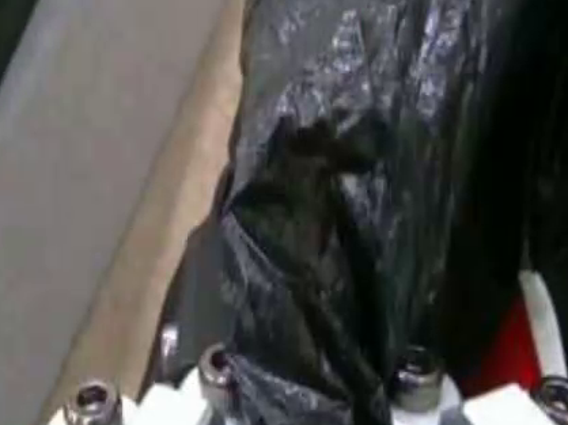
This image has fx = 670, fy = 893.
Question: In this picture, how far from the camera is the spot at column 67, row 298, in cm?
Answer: Approximately 52.7 centimeters.

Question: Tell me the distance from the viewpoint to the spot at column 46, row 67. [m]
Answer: Depth: 0.453 meters.

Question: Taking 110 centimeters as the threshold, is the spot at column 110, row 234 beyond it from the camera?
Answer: no

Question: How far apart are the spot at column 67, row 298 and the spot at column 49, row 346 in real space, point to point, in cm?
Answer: roughly 3.2 centimeters

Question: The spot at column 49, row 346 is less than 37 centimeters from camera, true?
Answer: no

